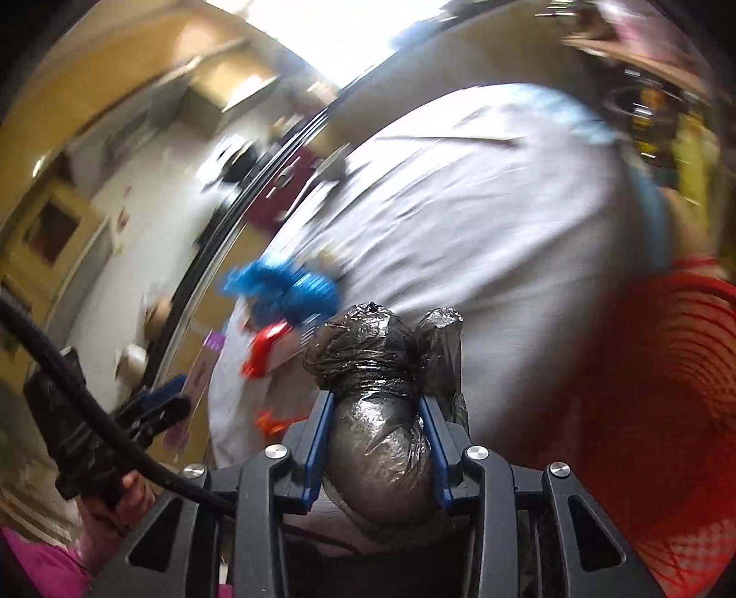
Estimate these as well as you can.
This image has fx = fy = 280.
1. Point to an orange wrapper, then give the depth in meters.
x=272, y=421, 0.257 meters
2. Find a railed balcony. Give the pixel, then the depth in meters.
No railed balcony in view, so I can't say.
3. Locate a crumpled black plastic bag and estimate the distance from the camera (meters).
x=368, y=350, 0.128 meters
